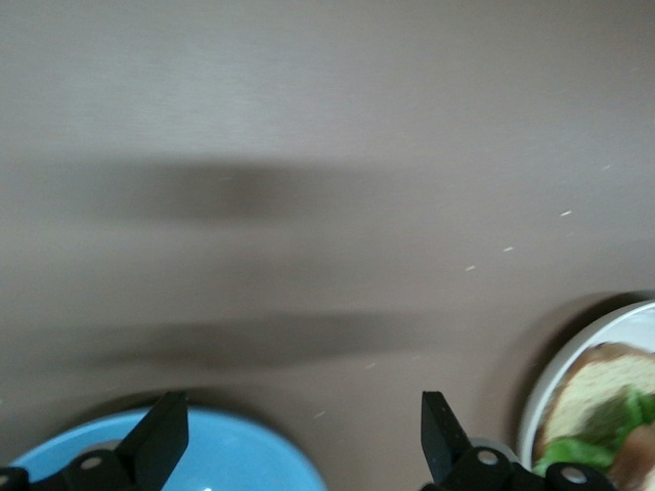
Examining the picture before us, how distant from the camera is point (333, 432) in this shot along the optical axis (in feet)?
0.847

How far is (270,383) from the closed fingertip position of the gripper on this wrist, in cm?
8.1

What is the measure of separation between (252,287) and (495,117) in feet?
0.569

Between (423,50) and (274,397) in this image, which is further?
(274,397)

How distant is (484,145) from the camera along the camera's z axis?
0.235m

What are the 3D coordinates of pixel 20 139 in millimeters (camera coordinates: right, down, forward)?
(-142, -51, 180)

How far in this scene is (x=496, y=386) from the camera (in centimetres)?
28.4

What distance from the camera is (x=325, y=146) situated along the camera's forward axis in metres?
0.214

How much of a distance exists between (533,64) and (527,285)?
0.139 m

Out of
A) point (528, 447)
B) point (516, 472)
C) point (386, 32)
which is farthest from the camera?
point (528, 447)

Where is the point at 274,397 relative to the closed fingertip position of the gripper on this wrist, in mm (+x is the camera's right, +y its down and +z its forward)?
(-24, 28, 78)

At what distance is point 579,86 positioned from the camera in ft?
0.792

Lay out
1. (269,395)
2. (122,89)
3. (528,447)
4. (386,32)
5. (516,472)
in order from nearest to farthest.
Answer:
(516,472)
(122,89)
(386,32)
(269,395)
(528,447)

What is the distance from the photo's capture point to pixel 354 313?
242 millimetres

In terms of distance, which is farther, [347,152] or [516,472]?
[347,152]

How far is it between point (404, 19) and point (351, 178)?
0.087 meters

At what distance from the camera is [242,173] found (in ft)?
0.679

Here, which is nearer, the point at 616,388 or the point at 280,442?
the point at 280,442

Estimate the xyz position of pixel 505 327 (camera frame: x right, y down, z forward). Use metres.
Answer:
(0.120, 0.054, 0.272)

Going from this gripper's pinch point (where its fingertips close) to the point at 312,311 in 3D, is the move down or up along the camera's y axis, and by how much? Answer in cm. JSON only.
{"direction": "up", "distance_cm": 2.6}

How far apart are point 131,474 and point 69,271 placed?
0.422ft

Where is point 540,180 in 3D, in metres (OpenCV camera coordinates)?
(0.133, -0.044, 0.250)

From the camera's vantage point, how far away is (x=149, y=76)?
0.612 feet

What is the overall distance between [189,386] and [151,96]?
157 mm

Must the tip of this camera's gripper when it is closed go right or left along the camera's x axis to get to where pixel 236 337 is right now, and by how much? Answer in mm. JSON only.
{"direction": "left", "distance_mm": 44}

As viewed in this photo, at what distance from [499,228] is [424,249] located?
0.053m

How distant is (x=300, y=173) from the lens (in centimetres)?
21.4
